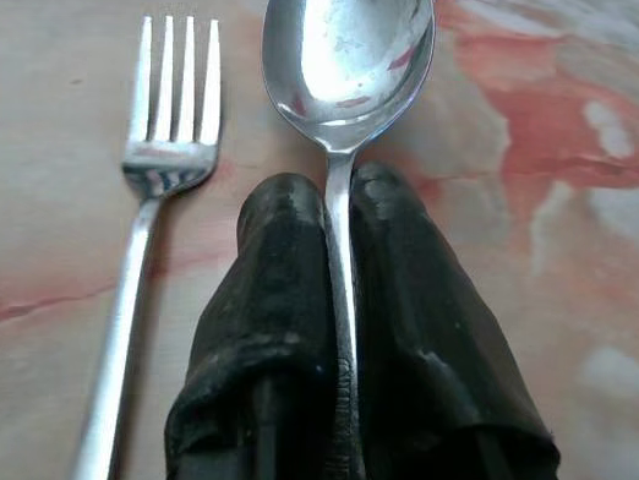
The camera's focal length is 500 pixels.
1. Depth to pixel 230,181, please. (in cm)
12.7 cm.
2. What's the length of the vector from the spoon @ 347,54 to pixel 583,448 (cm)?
10.5 cm.
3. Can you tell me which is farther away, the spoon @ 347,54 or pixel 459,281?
The spoon @ 347,54.
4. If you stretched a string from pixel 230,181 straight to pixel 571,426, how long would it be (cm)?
9.4 cm.
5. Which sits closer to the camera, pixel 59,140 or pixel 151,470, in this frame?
Pixel 151,470.
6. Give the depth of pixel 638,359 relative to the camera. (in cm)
10.5 cm.
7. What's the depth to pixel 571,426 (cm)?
9.5 cm.
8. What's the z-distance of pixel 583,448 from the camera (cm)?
9.3 cm.
